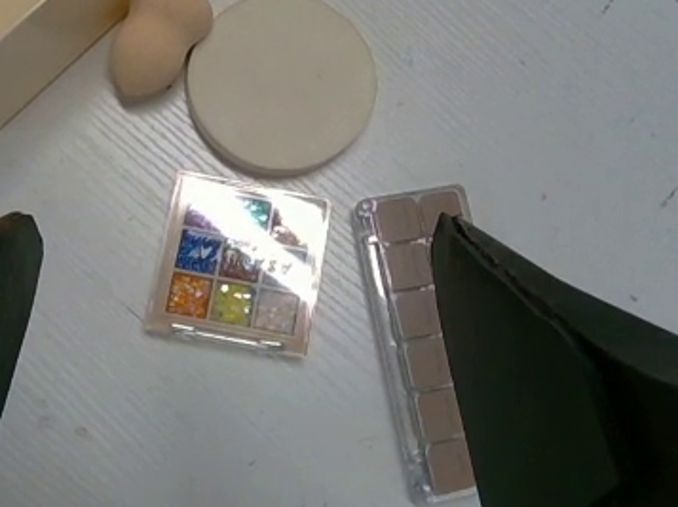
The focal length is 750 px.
**Question:** If the image were flipped so that left becomes right, which side of the round puff would the long brown palette at x=418, y=340 be on, left or right?
**Answer:** Left

**Question:** Which side of the frame, right or left, would you cut away to lose the beige sponge while keeping the long brown palette at x=418, y=340?
**Answer:** Left

**Question:** To back off from the beige sponge, should the gripper head right or left in the camera's view?
**Answer:** Right

**Question:** Reading the image line by line, starting at the top like a page of text, which of the long brown palette at x=418, y=340 or the beige sponge comes earlier?
**Answer:** The beige sponge

